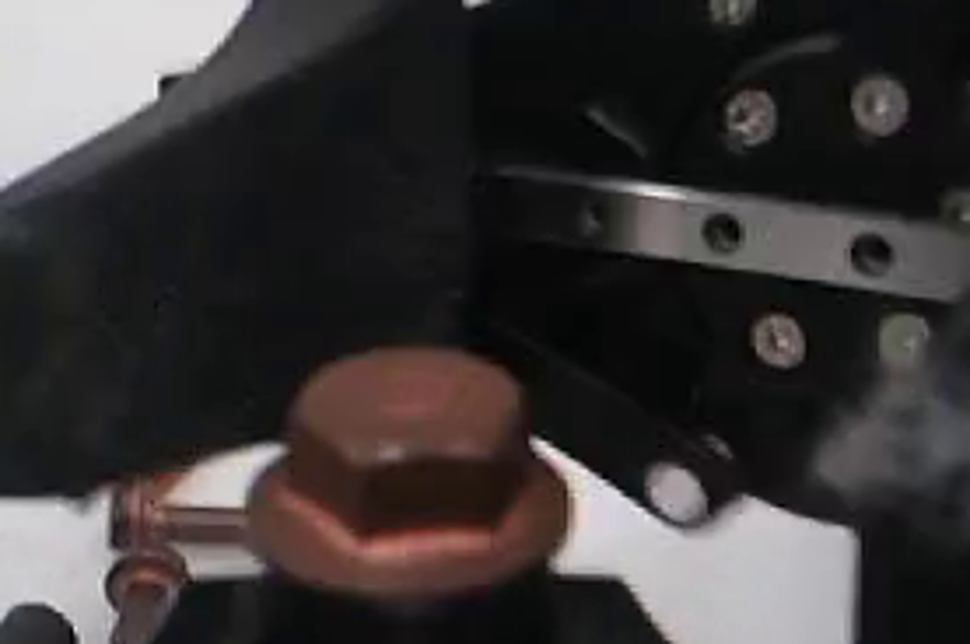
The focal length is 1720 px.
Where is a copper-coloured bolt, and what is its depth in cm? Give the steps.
Position in the image: (404, 495)
Edges: (264, 476), (555, 476)
Apparent size = 555 - 264 = 291 px
Real size ~ 1.9 cm
Distance = focal length * real size / apparent size = 1720 * 1.9 / 291 = 11.2 cm
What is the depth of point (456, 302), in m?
0.19
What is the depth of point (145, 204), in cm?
14.5
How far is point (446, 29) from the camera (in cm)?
18.0
